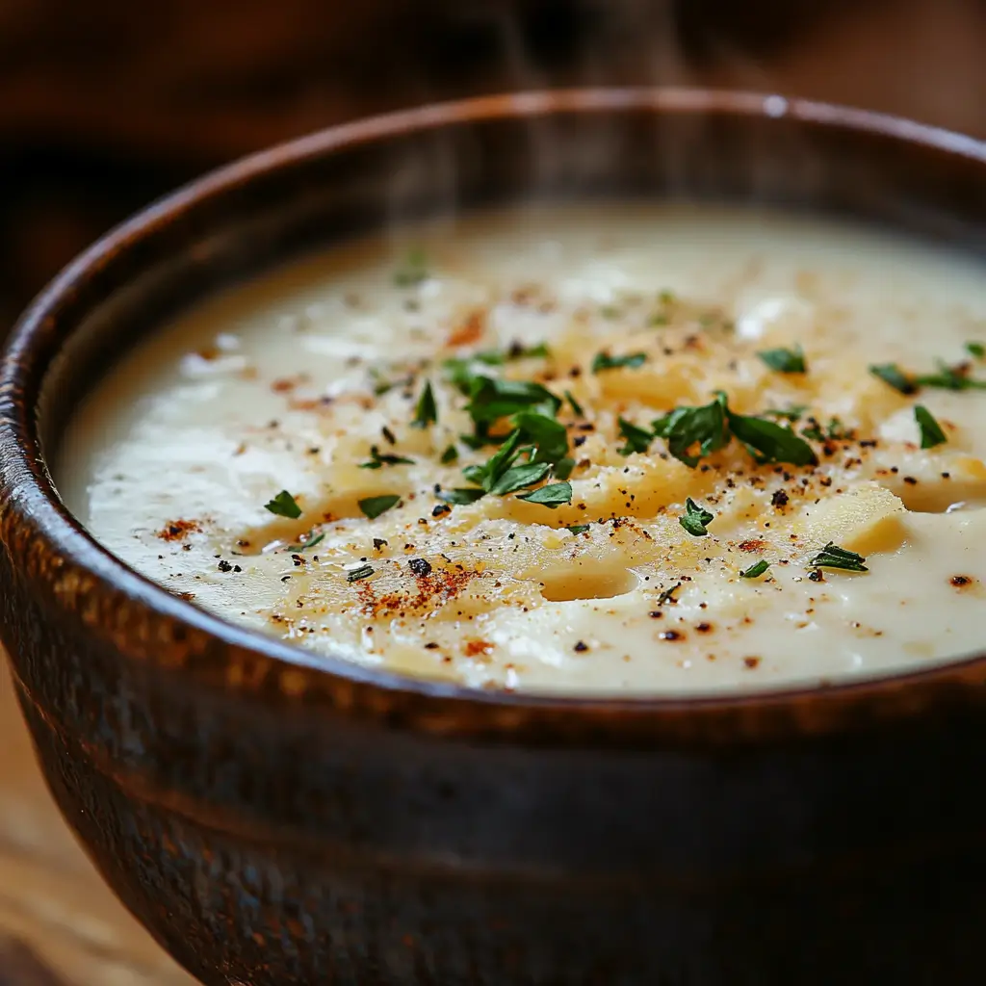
The true length of the green herb garnish seen at column 771, row 441, not its pixel size, is 0.011 m.
The green herb garnish seen at column 771, row 441 lies at roughly 0.246 m from the camera.
